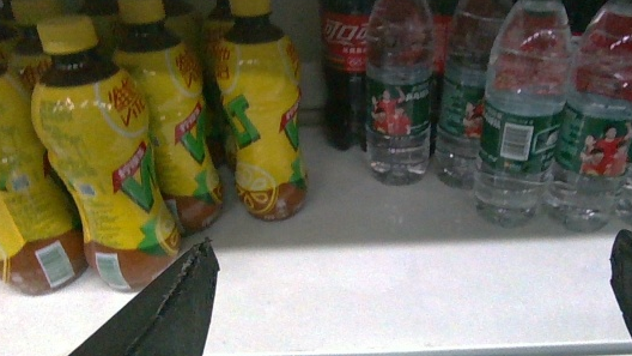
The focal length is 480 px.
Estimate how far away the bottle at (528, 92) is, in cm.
36.7
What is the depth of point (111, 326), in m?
0.073
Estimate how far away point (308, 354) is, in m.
0.323
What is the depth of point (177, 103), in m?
0.358
